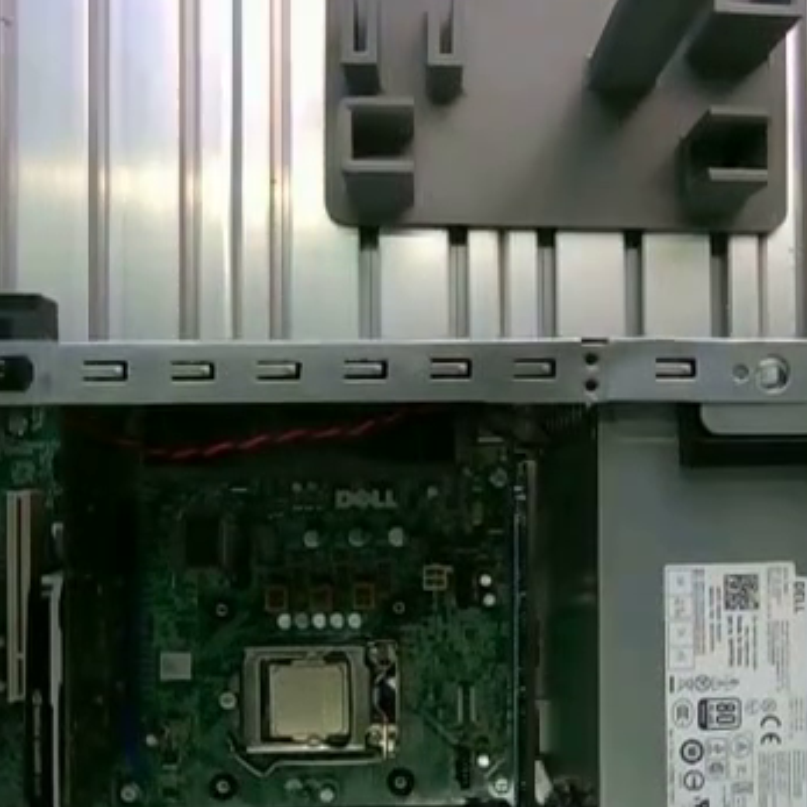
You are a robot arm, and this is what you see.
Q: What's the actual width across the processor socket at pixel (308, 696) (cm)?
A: 5.1 cm
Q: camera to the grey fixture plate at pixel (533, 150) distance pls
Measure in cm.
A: 40.7 cm
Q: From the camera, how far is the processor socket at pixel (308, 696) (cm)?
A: 38.7 cm
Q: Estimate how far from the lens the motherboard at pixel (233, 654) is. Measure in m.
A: 0.390 m
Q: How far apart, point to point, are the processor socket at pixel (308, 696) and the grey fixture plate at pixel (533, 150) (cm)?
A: 25.6 cm
